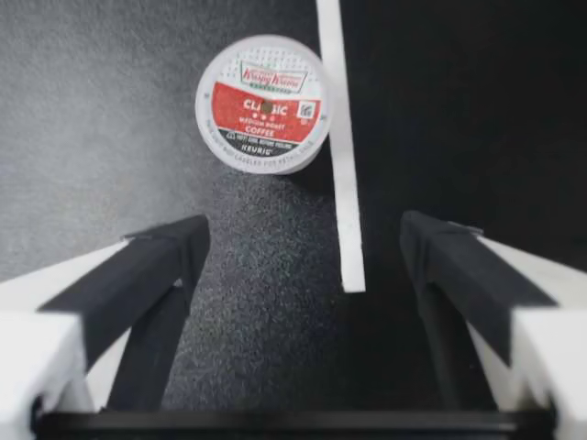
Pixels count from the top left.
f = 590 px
| the capsule at 264,104 range from camera (centimeters) | 21.1 |
| depth to the spot at 438,95 (centimeters) | 23.8 |
| the spot at 453,424 distance from lens (centimeters) | 6.0 |
| depth at the spot at 379,347 (centimeters) | 22.9 |
